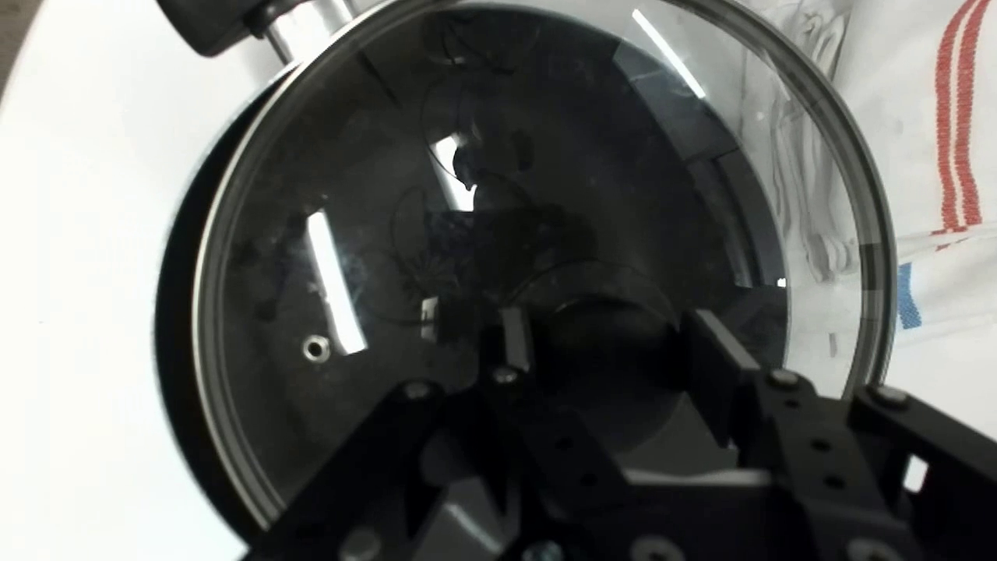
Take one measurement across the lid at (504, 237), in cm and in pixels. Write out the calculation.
Actual span ≈ 24.7 cm
Opposite edges: (197, 281), (879, 185)
Apparent span = sqrt((879 - 197)^2 + (281 - 185)^2) = 689 px
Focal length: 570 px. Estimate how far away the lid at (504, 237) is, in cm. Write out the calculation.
Depth = focal length * actual span / apparent span = 570 * 24.7 / 689 = 20.4 cm
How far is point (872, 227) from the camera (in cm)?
21.3
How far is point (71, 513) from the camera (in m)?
0.315
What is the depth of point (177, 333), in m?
0.197
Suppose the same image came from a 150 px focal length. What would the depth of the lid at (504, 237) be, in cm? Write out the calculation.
Depth = focal length * actual span / apparent span = 150 * 24.7 / 689 = 5.4 cm
